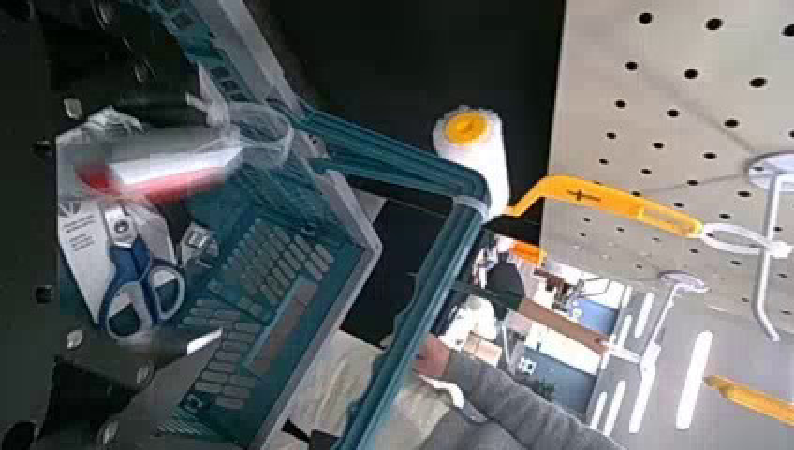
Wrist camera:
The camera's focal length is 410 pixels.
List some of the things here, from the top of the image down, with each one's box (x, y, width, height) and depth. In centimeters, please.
1. paint roller: [433, 107, 76, 114]; 24.7 cm
2. blue handled scissors: [97, 202, 88, 137]; 31.3 cm

